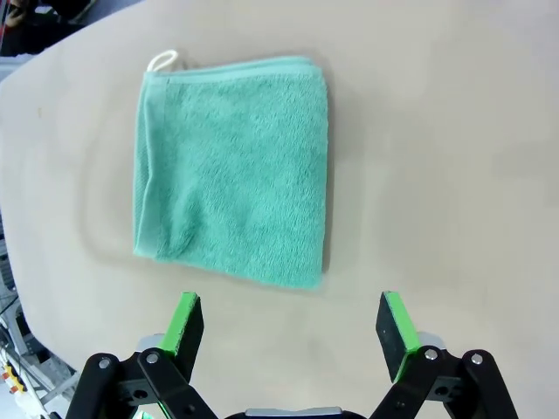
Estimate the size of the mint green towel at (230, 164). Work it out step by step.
Real size ≈ 18.2 cm
Edges: (227, 272), (233, 64)
Size in the image = sqrt((233 - 227)^2 + (272 - 64)^2) = 208 px
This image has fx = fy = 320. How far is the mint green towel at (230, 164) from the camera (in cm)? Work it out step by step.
Distance = focal length * real size / size in the image = 320 * 18.2 / 208 = 28.0 cm
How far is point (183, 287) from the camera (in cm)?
32.2
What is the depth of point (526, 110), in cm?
17.4
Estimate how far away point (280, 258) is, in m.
0.26
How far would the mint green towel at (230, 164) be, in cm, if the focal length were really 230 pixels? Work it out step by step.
Distance = focal length * real size / size in the image = 230 * 18.2 / 208 = 20.1 cm
